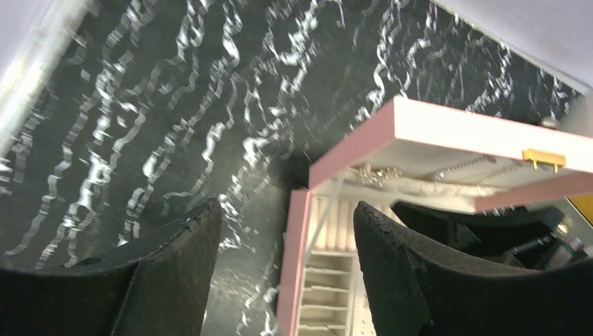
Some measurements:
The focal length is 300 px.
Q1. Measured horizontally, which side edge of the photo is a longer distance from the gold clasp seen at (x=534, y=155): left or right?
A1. left

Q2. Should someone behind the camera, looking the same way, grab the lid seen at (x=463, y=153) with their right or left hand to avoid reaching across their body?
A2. right

